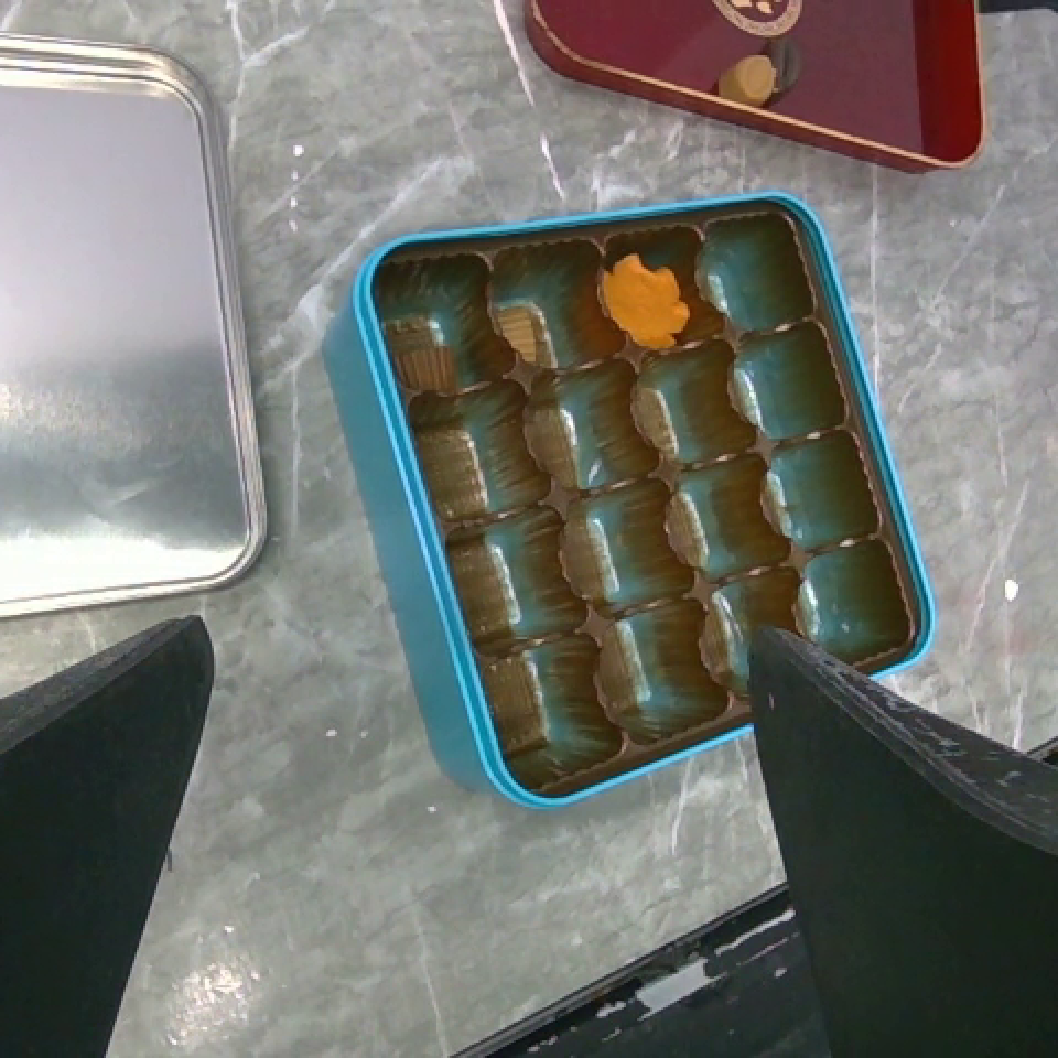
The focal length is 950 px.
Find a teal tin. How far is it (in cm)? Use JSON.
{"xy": [635, 501], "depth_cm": 35.3}
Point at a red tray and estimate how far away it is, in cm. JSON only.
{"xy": [882, 98], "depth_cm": 45.8}
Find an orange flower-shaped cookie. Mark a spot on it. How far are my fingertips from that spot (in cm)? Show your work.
Where the fingertips would meet: pixel (473, 647), depth ≈ 14.9 cm
Orange flower-shaped cookie: pixel (649, 309), depth ≈ 35.2 cm
Forward = object depth − fingertip depth = 35.2 − 14.9 = 20.3 cm
Right of the fingertips ≈ 5.6 cm
Down from the fingertips ≈ -10.1 cm
Total distance = √(forward² + right² + down²) = √(20.3² + 5.6² + (-10.1)²) = 23.4 cm
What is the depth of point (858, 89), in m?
0.453
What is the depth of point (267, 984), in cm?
30.4
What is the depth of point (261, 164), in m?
0.340
